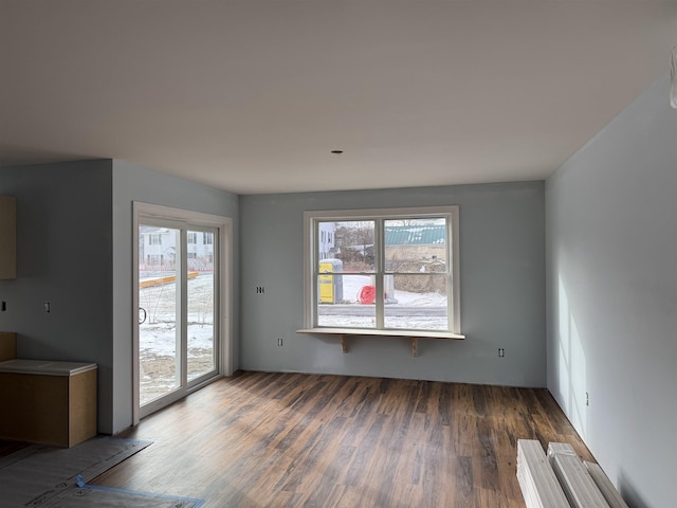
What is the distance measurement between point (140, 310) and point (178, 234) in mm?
970

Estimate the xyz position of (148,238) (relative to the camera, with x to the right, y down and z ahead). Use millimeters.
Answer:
(-1891, -153, 4359)

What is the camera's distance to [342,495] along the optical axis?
2.79m

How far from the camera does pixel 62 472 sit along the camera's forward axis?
312 cm

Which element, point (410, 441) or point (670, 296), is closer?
point (670, 296)

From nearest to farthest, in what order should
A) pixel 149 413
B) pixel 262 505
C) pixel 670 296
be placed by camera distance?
pixel 670 296
pixel 262 505
pixel 149 413

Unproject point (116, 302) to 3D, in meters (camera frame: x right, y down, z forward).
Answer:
(-1.94, 0.42, 3.83)

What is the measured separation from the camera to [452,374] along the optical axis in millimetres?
5312

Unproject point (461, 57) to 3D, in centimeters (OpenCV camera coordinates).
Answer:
(54, -85, 190)

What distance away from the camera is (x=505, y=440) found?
11.9 feet

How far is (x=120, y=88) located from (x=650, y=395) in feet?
10.4

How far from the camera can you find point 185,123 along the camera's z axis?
2.81 m

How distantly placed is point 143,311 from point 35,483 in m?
1.64

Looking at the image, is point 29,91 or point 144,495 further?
point 144,495

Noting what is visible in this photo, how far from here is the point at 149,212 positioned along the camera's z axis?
13.9ft

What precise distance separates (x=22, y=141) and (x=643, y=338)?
425 centimetres

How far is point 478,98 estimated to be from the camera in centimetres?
241

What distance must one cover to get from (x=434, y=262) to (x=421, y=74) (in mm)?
3638

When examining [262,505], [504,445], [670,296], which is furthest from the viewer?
[504,445]

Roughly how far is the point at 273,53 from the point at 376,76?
0.52m

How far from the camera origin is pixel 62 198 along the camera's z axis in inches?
155

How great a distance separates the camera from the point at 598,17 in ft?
5.18

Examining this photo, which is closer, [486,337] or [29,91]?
[29,91]
